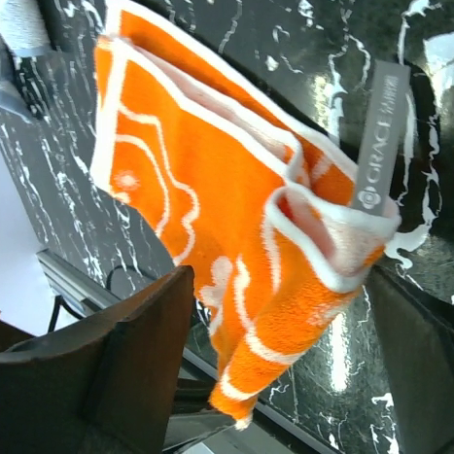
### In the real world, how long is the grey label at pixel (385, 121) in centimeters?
Lengthwise, the grey label at pixel (385, 121) comes in at around 5.4 cm.

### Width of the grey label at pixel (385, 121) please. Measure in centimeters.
The span of the grey label at pixel (385, 121) from edge to edge is 1.2 cm.

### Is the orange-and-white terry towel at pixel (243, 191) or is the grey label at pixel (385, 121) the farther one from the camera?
Looking at the orange-and-white terry towel at pixel (243, 191) and the grey label at pixel (385, 121), the one further back is the orange-and-white terry towel.

